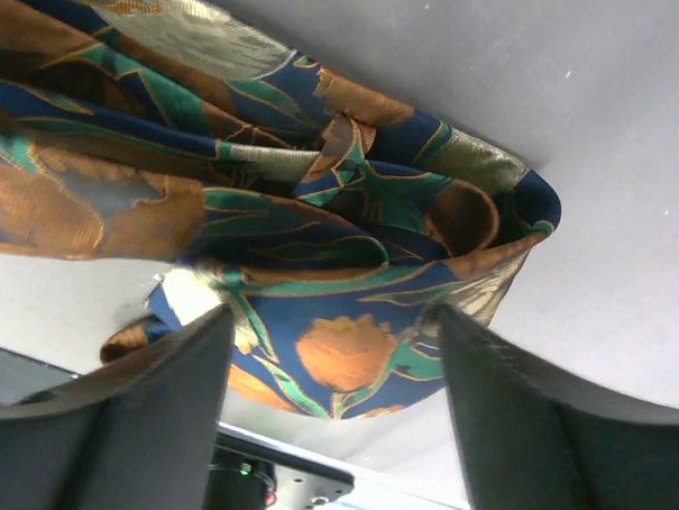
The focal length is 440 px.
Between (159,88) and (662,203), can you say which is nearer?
(159,88)

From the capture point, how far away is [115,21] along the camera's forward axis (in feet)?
0.394

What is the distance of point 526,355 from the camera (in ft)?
0.330

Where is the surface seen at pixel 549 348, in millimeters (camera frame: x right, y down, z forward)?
(119, 53, 245)

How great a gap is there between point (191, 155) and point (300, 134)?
34 millimetres

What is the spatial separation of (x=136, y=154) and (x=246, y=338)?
0.066m

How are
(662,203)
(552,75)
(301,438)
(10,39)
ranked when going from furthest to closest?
(301,438), (662,203), (552,75), (10,39)

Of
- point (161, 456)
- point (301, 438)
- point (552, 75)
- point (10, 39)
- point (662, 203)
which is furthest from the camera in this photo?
point (301, 438)

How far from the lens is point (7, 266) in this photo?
193 mm

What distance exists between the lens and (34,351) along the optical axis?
0.771 feet

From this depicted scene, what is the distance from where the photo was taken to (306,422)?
0.297 m

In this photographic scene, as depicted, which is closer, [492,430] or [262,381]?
[492,430]

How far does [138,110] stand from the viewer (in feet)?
0.437

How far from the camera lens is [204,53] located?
126 mm

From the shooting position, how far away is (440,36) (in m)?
0.133

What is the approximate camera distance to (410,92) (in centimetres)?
14.5

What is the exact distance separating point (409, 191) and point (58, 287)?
16.6 cm

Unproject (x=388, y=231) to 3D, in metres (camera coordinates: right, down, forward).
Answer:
(0.018, -0.008, 0.156)

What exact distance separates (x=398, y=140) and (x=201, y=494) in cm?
11.9

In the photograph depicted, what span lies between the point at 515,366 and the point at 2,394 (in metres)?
0.295

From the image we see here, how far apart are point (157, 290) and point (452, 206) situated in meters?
0.113

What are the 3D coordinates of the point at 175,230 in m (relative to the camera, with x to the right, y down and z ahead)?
(-0.050, -0.007, 0.134)

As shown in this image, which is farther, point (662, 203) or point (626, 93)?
point (662, 203)
